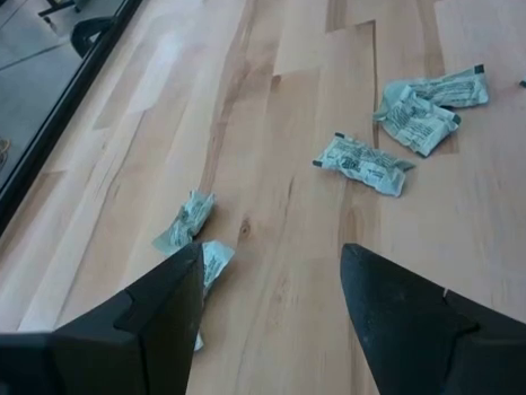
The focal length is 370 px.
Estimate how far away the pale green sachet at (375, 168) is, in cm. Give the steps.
Physical size ≈ 5.0 cm
Endpoints: (327, 149), (404, 180)
Size in pixels = √((404 - 327)² + (180 - 149)²) = 83 px
Distance from the camera = focal length · physical size / size in pixels = 370 · 5.0 / 83 = 22.3 cm
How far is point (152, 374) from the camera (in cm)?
6.3
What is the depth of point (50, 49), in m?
3.325
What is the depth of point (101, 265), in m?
0.278
